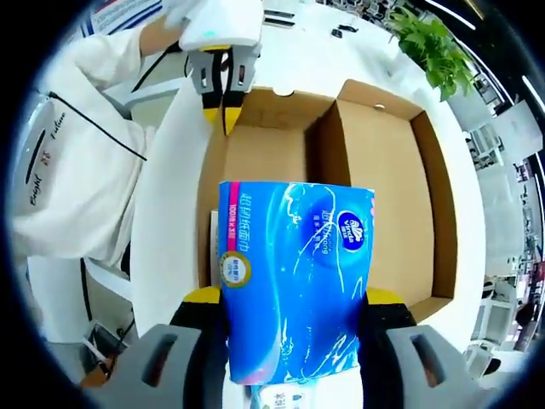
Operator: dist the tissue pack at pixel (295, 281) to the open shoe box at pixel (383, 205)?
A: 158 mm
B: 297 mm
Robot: A
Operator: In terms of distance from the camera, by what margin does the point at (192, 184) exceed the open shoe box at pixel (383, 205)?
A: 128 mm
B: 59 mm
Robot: B
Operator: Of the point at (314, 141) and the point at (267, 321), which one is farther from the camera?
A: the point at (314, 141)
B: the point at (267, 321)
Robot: A
